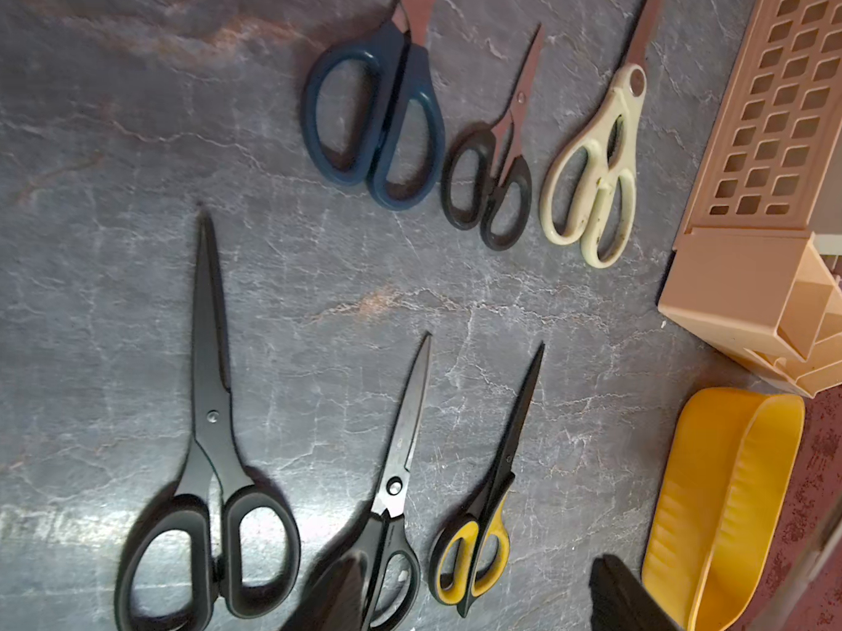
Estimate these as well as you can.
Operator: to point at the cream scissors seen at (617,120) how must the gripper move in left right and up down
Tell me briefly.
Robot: It needs 96 millimeters to the right and 87 millimeters up.
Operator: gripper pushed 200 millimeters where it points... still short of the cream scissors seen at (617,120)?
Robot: yes
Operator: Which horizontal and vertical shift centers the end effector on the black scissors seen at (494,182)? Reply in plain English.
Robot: 11 millimeters to the right and 58 millimeters up in the gripper's frame.
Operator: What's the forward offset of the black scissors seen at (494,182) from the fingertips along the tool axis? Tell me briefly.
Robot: 183 millimeters forward.
